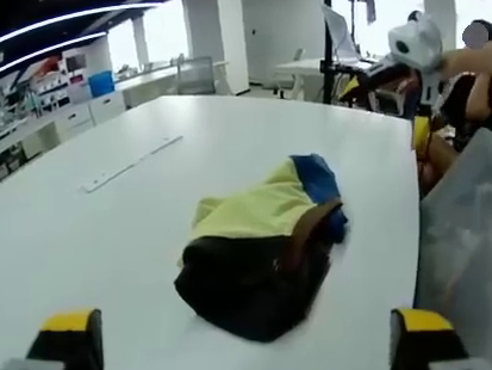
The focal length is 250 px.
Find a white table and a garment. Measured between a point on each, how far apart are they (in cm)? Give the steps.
White table: at (56, 250), depth ≈ 32.5 cm
Garment: at (266, 250), depth ≈ 23.3 cm
Difference in the image plane ≈ 33.1 cm
Depth difference = 32.5 − 23.3 = 9.2 cm
Total distance = √(difference in the image plane² + depth difference²) = √(33.1² + 9.2²) = 34.4 cm
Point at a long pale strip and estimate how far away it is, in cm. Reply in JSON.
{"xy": [130, 165], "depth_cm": 53.7}
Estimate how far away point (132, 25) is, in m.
4.753
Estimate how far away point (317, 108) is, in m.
0.790
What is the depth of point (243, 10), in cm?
414.2
